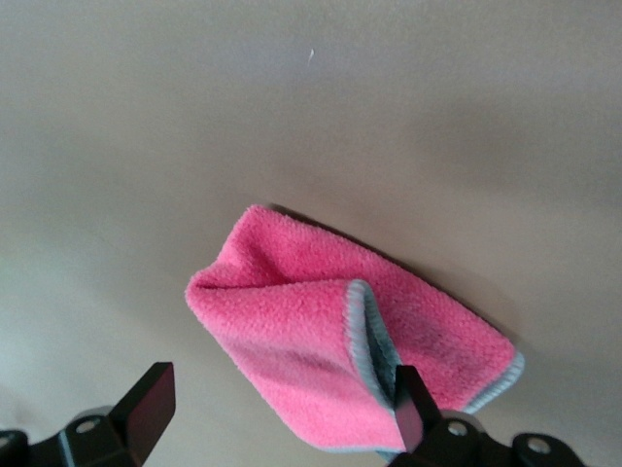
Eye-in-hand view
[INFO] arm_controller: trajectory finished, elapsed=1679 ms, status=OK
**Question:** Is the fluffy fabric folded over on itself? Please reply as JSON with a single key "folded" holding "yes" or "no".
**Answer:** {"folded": "yes"}

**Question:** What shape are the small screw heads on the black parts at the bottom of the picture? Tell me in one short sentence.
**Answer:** The screw heads are round.

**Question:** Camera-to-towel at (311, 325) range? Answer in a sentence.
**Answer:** Measured from the camera, the towel at (311, 325) is 13.0 centimeters away.

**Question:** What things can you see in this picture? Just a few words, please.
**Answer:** A cloth, two gripper fingers, a plain surface

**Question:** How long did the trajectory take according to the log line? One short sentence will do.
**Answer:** The trajectory took 1679 ms.

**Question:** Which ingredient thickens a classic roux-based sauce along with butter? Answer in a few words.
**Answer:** Wheat flour

